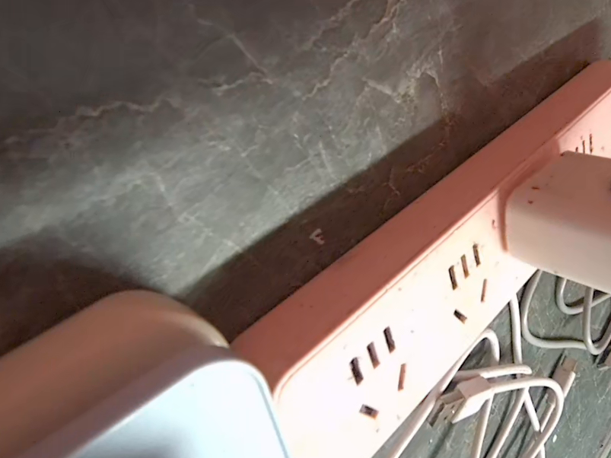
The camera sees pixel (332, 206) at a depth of 15.8 centimetres.
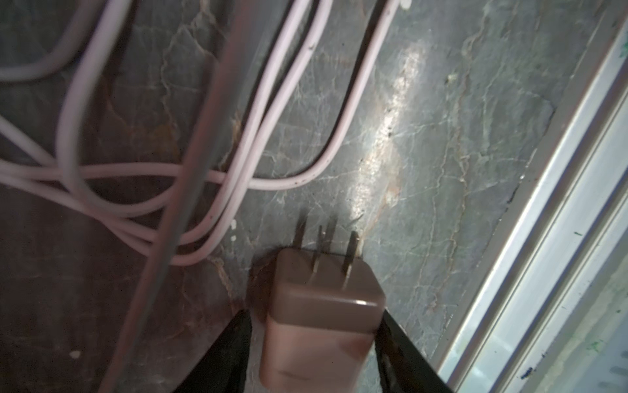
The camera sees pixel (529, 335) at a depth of 12.2 centimetres.
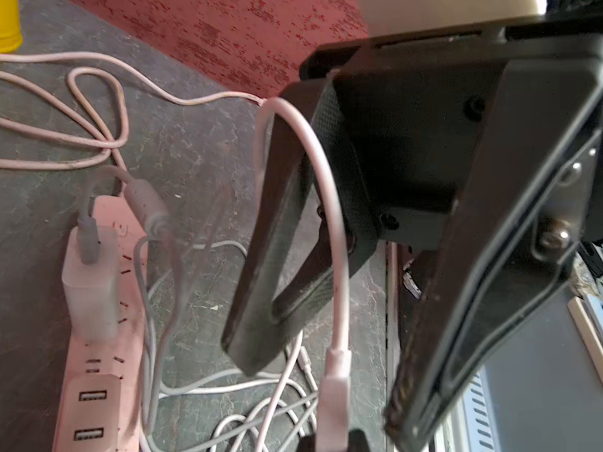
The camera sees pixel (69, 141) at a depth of 39.6 centimetres.
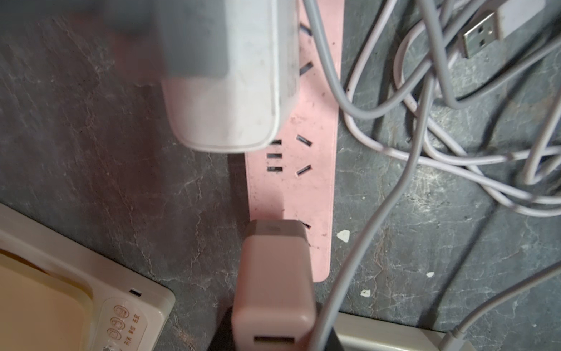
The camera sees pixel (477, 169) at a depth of 13.5 centimetres.
